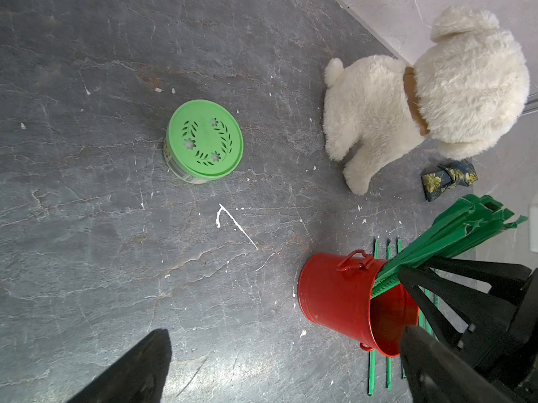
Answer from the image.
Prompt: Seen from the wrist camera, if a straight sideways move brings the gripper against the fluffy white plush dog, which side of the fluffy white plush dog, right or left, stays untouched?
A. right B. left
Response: A

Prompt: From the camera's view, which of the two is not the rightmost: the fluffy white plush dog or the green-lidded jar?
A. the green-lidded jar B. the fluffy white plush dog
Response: A

